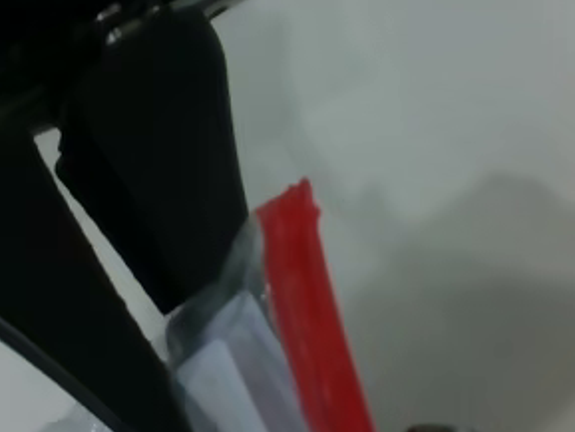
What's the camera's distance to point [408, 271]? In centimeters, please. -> 30.5
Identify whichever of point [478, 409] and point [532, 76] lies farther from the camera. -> point [532, 76]
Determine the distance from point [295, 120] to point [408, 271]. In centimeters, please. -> 6.3
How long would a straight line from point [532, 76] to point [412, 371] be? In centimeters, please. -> 8.6
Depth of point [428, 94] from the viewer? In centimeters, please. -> 33.3
